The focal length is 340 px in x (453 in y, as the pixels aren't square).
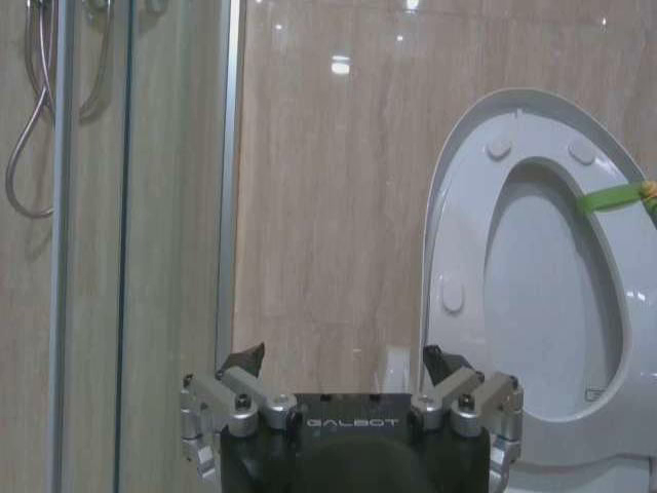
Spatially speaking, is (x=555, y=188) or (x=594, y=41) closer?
(x=555, y=188)

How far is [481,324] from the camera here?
479 mm

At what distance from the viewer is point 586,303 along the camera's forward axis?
542 mm

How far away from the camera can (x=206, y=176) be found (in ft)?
2.509

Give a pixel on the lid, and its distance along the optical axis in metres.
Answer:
(544, 298), 0.550 metres

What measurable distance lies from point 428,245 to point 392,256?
12.73 inches

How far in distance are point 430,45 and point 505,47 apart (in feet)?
0.624

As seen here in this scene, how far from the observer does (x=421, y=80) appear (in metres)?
0.844

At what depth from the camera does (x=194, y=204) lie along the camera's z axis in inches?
28.34

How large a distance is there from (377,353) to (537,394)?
37.2 cm

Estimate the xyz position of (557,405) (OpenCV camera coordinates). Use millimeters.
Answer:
(361, 185, 523)

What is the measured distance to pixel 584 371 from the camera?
527 millimetres

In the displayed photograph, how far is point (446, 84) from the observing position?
0.842 meters

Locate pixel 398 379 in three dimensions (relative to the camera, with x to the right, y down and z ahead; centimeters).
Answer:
(13.7, 19.6, 66.7)

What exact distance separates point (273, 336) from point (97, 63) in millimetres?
693

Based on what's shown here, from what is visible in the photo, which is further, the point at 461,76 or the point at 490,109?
the point at 461,76

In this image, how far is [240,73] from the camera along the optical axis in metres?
0.841
